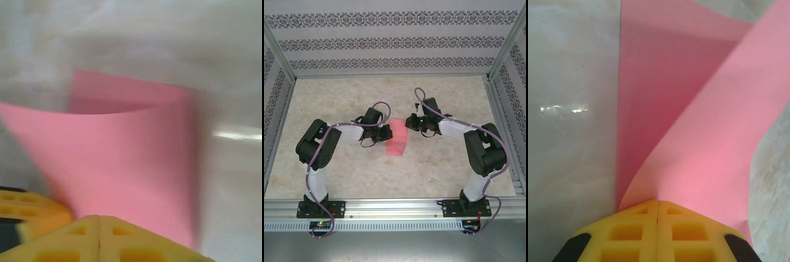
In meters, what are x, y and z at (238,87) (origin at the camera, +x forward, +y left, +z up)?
(0.126, -0.043, 0.018)

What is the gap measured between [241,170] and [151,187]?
0.04 meters

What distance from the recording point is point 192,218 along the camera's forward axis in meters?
0.14

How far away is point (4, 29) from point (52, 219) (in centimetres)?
14.0

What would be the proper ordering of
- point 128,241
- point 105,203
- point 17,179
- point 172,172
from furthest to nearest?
point 17,179 > point 105,203 > point 172,172 > point 128,241

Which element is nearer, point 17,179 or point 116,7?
point 116,7

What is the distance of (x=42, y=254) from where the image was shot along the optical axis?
6.9 centimetres

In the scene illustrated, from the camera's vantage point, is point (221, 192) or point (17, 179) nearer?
point (221, 192)

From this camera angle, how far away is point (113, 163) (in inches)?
6.15

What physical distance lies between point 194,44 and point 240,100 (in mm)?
32

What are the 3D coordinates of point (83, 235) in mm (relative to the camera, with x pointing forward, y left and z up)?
(77, 12, -27)

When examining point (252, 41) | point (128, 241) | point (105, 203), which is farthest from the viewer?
point (105, 203)

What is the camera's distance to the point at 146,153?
0.15m

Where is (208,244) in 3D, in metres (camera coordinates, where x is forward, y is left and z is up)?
(0.137, -0.033, -0.050)

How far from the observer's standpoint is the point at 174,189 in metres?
0.14

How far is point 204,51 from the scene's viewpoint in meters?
0.13

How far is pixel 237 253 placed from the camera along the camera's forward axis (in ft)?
0.43

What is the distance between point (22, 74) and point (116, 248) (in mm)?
161

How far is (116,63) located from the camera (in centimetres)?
15.7

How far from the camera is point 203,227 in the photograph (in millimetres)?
137

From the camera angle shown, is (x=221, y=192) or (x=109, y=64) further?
(x=109, y=64)

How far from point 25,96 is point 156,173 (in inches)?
4.28

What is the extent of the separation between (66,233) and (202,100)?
0.275 feet
